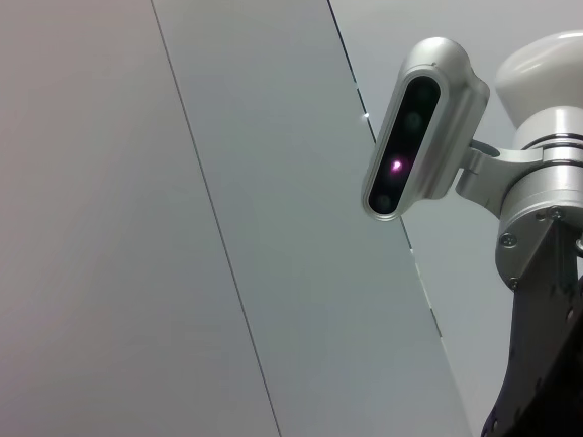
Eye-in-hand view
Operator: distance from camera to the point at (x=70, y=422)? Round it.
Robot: About 0.45 m
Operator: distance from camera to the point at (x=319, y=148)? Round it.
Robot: About 0.82 m
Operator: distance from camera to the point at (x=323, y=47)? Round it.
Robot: About 0.91 m
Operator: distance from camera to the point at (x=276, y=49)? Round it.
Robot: About 0.82 m
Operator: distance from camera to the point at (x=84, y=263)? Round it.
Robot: About 0.50 m
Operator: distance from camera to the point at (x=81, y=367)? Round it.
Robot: About 0.47 m
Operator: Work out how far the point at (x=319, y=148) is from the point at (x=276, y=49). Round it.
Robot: About 0.14 m
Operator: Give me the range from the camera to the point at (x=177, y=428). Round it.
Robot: About 0.52 m
